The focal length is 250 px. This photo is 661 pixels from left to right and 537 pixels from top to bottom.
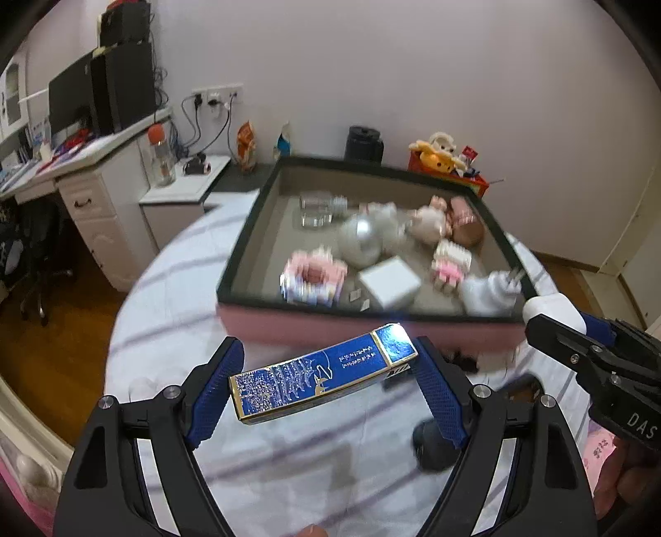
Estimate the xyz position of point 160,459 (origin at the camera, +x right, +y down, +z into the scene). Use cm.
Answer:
(-4.2, 4.8, 4.1)

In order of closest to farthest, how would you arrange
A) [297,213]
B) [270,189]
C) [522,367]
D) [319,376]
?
[319,376] → [522,367] → [270,189] → [297,213]

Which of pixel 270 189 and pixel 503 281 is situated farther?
pixel 270 189

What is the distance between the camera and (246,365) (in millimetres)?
182

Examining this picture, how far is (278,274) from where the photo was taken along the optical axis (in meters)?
0.244

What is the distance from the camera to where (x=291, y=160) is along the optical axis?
31.6cm

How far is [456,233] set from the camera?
29.1cm

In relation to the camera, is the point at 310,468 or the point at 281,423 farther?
the point at 281,423

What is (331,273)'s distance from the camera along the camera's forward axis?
0.215 metres

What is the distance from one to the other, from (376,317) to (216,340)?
128mm

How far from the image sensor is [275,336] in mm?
185

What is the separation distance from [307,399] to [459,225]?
0.282 meters

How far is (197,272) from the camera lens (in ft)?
0.775

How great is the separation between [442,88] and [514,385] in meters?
1.170

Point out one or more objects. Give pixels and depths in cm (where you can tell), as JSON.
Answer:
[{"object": "bedcover", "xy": [174, 298], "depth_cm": 21.2}, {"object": "white case", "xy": [552, 310]}, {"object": "blue-and-gold box", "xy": [322, 368], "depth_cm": 9.6}, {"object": "dark hair clip", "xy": [467, 359], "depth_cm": 18.9}]

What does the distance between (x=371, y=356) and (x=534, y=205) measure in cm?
179.4

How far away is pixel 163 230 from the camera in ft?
3.036

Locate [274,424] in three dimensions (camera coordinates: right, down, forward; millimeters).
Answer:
(-35, 106, 152)
